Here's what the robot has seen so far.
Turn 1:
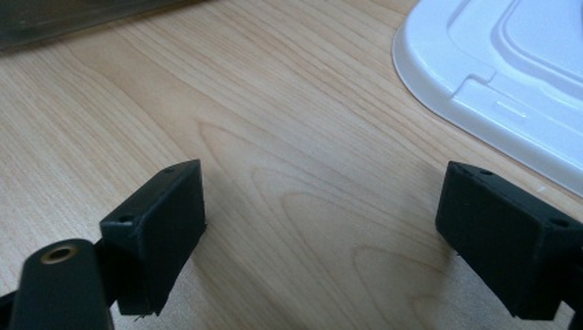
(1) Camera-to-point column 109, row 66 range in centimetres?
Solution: approximately 13.6 centimetres
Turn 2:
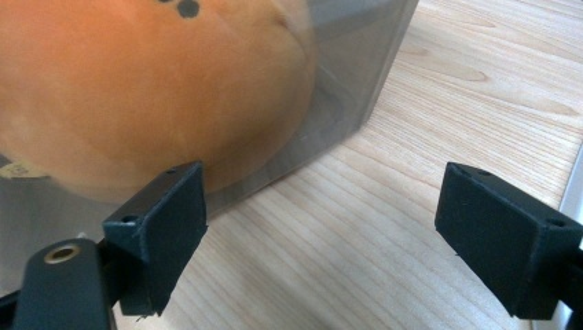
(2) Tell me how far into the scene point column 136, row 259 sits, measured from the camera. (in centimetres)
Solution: approximately 6.1 centimetres
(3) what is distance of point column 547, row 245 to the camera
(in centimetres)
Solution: approximately 6.0 centimetres
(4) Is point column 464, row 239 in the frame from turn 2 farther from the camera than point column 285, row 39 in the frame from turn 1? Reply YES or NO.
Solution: NO
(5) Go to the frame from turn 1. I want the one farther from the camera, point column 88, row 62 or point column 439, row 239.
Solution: point column 88, row 62
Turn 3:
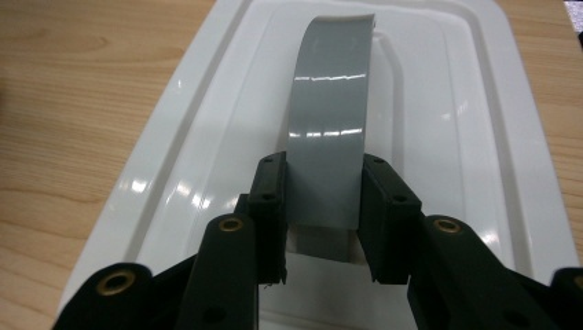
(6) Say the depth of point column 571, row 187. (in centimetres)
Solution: approximately 13.0 centimetres
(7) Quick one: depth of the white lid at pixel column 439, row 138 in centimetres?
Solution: approximately 14.3 centimetres
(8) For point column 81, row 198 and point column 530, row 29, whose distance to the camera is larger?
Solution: point column 530, row 29
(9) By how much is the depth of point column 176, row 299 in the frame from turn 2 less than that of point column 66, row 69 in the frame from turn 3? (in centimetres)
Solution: 4.7 centimetres
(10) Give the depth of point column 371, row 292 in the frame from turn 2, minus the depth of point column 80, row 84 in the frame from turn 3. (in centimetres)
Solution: -4.2 centimetres
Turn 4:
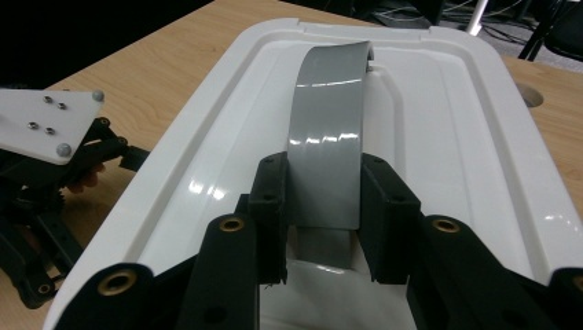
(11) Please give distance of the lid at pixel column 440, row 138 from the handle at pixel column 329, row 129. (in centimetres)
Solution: approximately 8.2 centimetres
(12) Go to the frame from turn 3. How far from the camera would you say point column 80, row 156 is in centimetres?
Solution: approximately 14.0 centimetres
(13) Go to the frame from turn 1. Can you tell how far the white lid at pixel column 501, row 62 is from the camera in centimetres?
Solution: approximately 12.7 centimetres
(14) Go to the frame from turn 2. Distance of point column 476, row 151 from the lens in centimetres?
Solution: approximately 15.8 centimetres
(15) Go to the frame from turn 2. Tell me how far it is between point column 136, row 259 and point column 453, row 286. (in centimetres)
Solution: approximately 11.8 centimetres
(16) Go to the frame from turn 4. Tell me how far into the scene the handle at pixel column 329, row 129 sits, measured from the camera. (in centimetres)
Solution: approximately 9.8 centimetres
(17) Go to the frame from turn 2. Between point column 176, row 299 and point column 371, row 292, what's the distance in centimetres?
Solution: approximately 7.9 centimetres
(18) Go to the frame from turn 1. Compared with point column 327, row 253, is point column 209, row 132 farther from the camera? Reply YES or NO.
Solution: YES
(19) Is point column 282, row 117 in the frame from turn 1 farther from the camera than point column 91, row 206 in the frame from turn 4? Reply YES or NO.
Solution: NO
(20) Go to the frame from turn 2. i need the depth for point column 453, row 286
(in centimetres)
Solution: approximately 12.1 centimetres
